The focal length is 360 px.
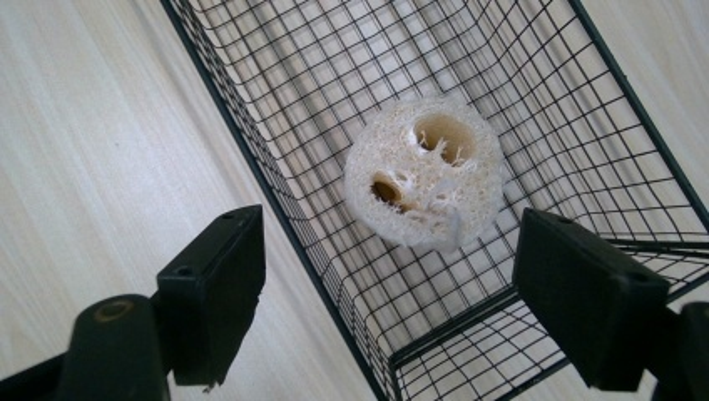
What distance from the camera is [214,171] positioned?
8.48 inches

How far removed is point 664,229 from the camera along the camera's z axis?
215 millimetres

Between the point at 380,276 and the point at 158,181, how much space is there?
0.469 feet

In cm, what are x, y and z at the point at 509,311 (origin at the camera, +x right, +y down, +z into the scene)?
(9.2, 6.6, 21.3)

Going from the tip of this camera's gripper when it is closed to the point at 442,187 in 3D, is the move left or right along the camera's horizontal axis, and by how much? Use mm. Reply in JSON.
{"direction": "right", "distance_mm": 24}

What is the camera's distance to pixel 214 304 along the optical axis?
0.228 feet

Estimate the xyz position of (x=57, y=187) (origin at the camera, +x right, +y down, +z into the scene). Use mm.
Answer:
(-175, -7, 213)

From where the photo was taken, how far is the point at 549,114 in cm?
22.0

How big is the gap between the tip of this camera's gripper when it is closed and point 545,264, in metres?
0.046

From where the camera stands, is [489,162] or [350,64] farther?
[350,64]

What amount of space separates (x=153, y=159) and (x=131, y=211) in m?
0.033

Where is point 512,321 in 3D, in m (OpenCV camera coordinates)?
(0.092, 0.071, 0.210)

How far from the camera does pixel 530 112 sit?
0.213 metres

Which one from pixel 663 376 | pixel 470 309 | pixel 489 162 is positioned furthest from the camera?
pixel 470 309

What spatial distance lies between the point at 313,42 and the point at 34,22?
16.9 centimetres

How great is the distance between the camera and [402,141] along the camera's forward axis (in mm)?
141

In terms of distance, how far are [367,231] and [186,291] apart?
15.5 centimetres

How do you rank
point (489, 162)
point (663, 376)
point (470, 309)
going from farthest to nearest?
point (470, 309), point (489, 162), point (663, 376)

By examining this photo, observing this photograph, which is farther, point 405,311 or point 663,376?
point 405,311

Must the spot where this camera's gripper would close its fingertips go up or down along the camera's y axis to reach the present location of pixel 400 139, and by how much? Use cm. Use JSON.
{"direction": "up", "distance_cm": 3.0}

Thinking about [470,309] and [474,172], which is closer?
[474,172]

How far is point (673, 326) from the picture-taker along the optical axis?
6.3 cm

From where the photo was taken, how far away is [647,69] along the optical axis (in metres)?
0.222

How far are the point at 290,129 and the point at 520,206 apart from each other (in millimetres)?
145

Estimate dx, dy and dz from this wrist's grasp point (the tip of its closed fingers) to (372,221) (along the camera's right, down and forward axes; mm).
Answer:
(-2, 1, 23)

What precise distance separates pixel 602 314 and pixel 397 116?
0.098 metres

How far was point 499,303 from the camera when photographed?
8.36 inches
